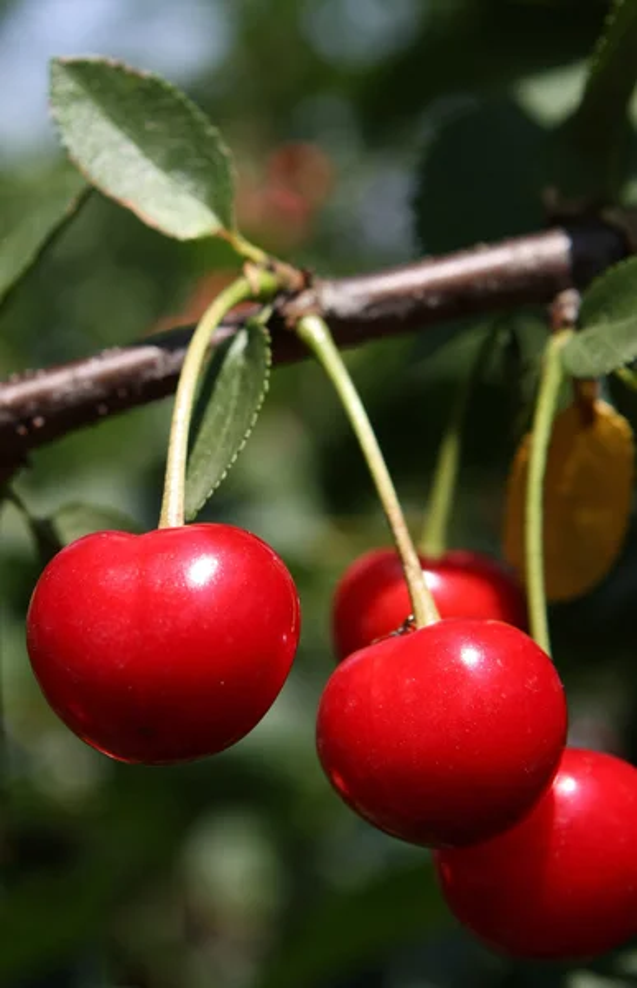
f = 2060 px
(1) Can I get the width of the red cherry near (162, 638)?
Solution: It measures about 2.0 cm.
(2) Which is farther out, the cherry stem near (539, 488) or the red cherry near (162, 638)?
Solution: That's the cherry stem.
(3) what is distance of the dark green leaf near (226, 410) to the camera
Solution: Around 17.2 cm.
(4) How far is the dark green leaf near (226, 410) located from the cherry stem near (539, 488)?
Solution: Around 2.8 cm.
